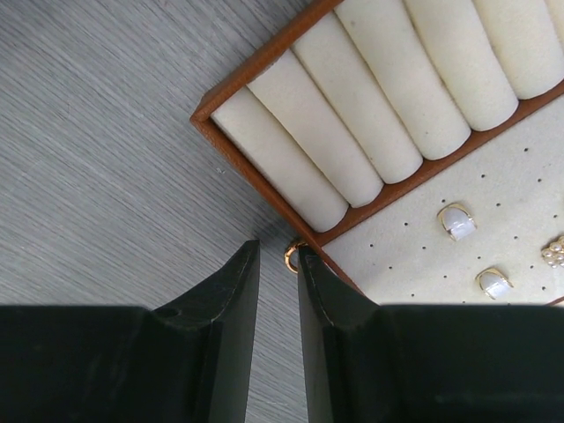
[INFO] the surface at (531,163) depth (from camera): 0.111 m
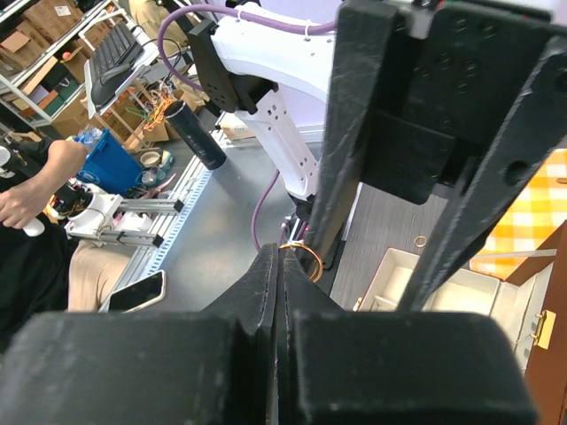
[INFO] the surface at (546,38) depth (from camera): 0.117 m
